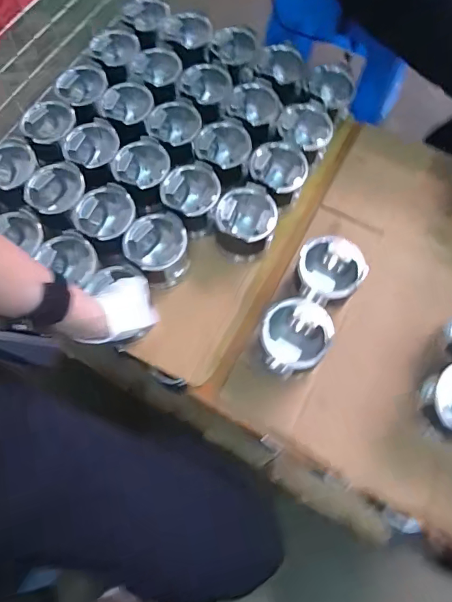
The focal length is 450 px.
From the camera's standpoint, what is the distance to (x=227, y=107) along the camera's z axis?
82.0 centimetres

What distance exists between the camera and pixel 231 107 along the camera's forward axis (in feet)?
2.69

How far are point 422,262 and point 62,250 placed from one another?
617 millimetres

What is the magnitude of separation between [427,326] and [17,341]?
0.62 metres

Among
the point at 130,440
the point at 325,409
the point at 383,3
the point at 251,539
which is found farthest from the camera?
the point at 383,3

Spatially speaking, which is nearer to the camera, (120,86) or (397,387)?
(397,387)

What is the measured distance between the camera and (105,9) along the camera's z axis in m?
0.85

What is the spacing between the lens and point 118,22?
874 mm

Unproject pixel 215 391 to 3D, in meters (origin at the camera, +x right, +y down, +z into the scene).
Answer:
(-0.018, 0.141, 0.711)

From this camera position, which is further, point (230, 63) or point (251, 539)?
point (230, 63)

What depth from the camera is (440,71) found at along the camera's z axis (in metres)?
0.84

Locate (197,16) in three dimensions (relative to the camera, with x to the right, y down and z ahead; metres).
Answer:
(-0.059, -0.581, 0.885)

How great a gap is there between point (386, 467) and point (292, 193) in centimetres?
44.5

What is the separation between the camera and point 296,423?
692 mm

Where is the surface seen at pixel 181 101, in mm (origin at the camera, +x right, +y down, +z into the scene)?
(-83, -366, 800)

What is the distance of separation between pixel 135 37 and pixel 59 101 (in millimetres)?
206

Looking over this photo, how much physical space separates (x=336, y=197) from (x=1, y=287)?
62.6cm

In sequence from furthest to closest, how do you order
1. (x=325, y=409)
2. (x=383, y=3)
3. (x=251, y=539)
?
(x=383, y=3) > (x=325, y=409) > (x=251, y=539)

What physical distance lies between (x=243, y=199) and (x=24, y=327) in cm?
42.2

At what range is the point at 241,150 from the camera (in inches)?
30.34

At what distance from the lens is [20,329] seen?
0.43 meters

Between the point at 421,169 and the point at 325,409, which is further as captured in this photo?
the point at 421,169

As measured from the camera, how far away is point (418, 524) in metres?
0.66
